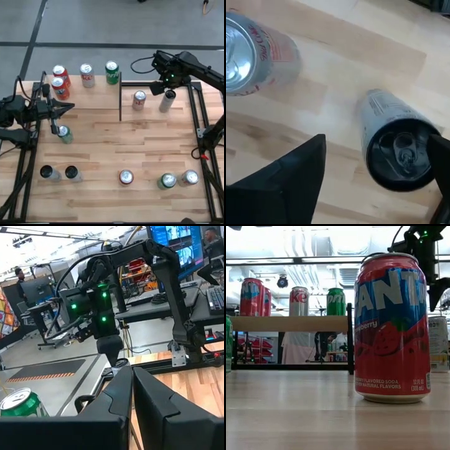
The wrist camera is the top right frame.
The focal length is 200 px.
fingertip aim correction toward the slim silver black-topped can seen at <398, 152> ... Right by 1.4 centimeters, down by 2.0 centimeters.
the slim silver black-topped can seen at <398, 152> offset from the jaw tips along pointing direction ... 2.3 centimeters.
